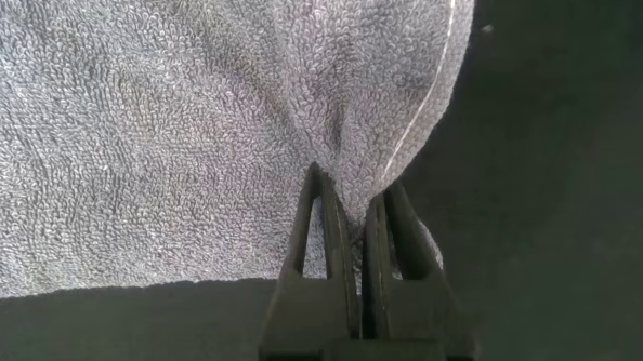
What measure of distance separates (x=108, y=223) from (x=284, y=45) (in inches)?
3.91

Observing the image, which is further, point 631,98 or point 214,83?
point 631,98

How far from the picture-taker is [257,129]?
13.2 cm

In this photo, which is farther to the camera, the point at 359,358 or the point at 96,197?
the point at 96,197

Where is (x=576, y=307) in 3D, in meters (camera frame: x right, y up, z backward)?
(0.138, -0.069, -0.188)

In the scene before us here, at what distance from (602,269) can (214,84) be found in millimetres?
211

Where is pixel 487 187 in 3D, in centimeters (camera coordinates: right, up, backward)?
(7.7, -0.3, -16.2)

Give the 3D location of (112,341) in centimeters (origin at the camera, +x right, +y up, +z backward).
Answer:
(-9.8, -7.5, -16.2)

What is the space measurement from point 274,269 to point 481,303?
4.30 inches

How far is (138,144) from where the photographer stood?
0.432 feet

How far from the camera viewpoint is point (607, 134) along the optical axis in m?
0.161

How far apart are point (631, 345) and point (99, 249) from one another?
0.286 metres

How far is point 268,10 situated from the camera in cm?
12.1

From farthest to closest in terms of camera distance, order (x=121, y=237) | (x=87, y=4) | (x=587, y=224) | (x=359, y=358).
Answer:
1. (x=587, y=224)
2. (x=121, y=237)
3. (x=87, y=4)
4. (x=359, y=358)

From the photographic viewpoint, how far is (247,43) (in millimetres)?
123

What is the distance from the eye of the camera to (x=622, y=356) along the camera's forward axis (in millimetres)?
203

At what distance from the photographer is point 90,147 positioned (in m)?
0.131

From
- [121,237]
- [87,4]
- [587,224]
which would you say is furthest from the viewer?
[587,224]

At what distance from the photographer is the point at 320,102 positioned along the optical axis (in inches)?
5.00

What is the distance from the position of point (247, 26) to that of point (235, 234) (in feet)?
0.262

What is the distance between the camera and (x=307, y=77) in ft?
0.406

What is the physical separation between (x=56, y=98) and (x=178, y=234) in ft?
0.216

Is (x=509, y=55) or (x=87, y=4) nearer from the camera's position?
(x=87, y=4)
